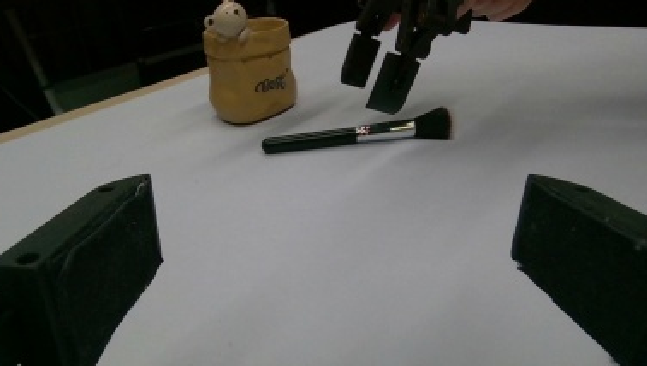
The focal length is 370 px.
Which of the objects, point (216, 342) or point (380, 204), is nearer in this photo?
point (216, 342)

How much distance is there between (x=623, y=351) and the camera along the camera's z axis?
0.068 meters

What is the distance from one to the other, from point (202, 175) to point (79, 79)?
154.2cm

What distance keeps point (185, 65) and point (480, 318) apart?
134.7cm

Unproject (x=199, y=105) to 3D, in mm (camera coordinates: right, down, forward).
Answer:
(-134, -84, 395)

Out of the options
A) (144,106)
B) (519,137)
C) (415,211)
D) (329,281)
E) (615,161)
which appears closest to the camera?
(329,281)

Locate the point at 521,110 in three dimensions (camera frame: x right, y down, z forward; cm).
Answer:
(17.0, -6.3, 32.7)

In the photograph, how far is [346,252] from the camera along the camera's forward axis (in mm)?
197

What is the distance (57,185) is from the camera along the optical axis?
276mm

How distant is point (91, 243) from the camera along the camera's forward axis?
6.7cm

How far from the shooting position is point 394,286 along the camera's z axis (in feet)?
0.580

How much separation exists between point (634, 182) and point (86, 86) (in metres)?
1.751

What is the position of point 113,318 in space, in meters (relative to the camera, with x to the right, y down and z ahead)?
(-0.043, 0.028, 0.074)

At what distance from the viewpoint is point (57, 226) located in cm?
6.8

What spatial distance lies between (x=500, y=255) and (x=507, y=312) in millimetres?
35

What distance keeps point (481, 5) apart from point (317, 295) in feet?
0.768

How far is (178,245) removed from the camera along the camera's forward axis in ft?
0.691

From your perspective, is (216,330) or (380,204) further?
(380,204)

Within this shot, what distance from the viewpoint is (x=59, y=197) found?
261 mm

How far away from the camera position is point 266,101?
33.7 centimetres

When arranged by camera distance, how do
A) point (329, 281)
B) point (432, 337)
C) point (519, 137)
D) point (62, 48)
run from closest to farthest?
point (432, 337) < point (329, 281) < point (519, 137) < point (62, 48)

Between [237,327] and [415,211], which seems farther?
[415,211]

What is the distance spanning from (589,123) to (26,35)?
172.0cm
